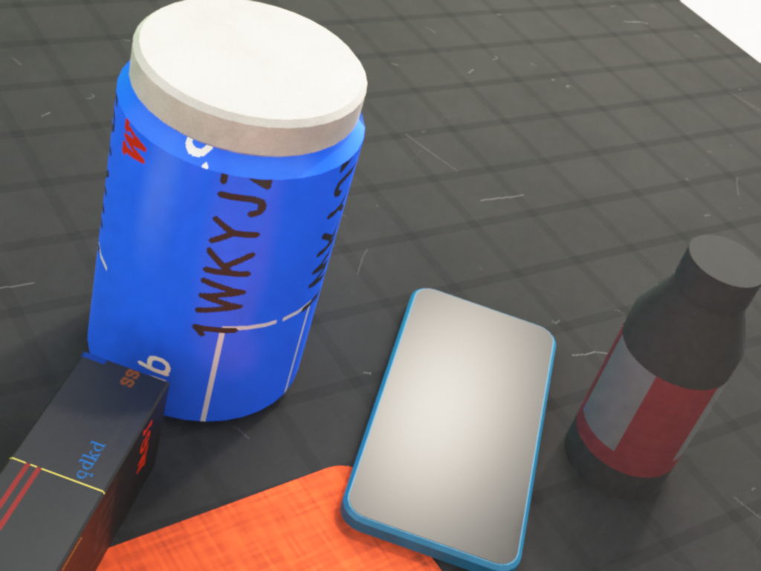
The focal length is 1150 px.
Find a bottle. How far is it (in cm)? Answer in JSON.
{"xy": [664, 370], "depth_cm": 43.7}
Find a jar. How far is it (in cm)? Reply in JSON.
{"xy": [223, 200], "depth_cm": 38.0}
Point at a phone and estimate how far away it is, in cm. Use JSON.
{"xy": [454, 435], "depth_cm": 47.3}
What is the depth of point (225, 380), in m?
0.436
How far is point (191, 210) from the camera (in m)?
0.384
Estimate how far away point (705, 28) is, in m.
0.873
